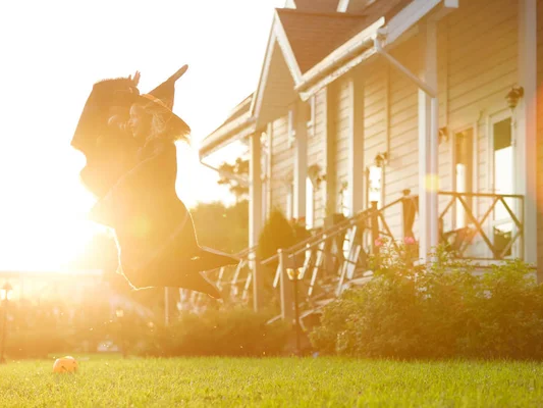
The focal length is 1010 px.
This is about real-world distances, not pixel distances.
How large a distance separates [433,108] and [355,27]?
476cm

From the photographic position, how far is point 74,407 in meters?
8.10

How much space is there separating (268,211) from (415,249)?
11.2 m

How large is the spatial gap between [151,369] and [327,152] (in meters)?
9.74

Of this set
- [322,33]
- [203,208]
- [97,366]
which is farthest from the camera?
[203,208]

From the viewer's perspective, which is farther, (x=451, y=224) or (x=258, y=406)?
(x=451, y=224)

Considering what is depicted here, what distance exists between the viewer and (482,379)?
9.28 metres

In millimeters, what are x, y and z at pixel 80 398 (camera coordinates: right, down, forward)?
(-1710, 1742, 9017)

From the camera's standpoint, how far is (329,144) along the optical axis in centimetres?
2179

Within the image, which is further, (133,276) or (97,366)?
(97,366)

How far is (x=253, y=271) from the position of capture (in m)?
18.9

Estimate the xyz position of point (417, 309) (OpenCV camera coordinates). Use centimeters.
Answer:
(194, 140, 1336)

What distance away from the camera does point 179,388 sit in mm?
9778

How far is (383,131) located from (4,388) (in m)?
10.9

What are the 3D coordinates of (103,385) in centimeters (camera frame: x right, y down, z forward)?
(-177, 190, 1058)

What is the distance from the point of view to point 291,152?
82.7ft

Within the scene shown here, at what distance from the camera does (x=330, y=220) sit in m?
19.7

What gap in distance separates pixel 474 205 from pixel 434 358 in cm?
432

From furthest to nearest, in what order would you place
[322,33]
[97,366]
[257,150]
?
[257,150] > [322,33] > [97,366]

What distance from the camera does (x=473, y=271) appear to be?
590 inches

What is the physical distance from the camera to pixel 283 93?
2061 cm

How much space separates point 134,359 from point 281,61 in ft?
21.7

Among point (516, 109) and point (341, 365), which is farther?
point (516, 109)
